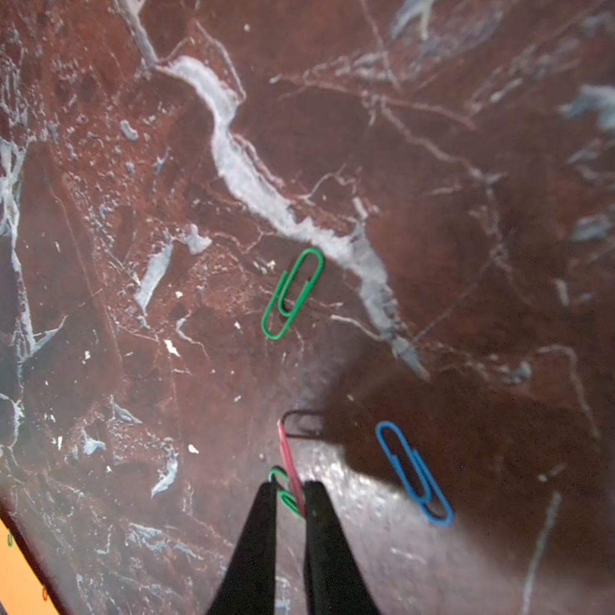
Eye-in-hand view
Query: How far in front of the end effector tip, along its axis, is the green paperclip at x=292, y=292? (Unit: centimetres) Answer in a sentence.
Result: The forward offset of the green paperclip at x=292, y=292 from the gripper's fingertips along the tool axis is 2.9cm.
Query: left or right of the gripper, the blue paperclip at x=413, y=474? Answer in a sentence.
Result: The side of the gripper that the blue paperclip at x=413, y=474 is on is the right.
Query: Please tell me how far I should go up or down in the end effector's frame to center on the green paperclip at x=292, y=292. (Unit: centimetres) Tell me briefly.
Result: Move 4.5cm up.
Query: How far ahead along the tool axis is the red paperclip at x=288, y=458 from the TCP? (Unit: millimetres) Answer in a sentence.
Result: Projected onto the approach axis, the distance from the fingertips to the red paperclip at x=288, y=458 comes to 18mm.
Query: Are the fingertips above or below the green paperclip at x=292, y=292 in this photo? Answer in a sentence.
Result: The fingertips appear below the green paperclip at x=292, y=292 in the photo.
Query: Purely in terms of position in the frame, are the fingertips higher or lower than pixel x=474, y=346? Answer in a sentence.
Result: In the frame, the fingertips appear lower than pixel x=474, y=346.
